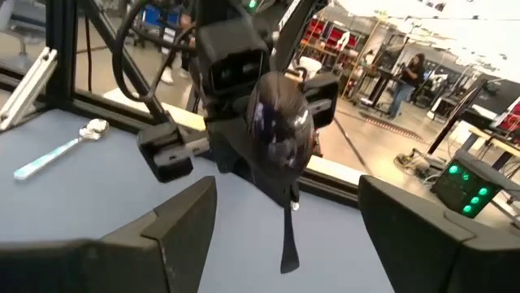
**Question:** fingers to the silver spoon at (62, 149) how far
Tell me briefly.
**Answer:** Something like 41.6 cm.

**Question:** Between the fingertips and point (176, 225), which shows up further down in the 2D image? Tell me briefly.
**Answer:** Point (176, 225) is further down in the 2D image.

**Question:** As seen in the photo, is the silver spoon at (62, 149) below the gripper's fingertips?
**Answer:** No.

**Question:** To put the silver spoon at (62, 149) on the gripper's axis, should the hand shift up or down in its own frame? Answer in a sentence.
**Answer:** Move the gripper down.

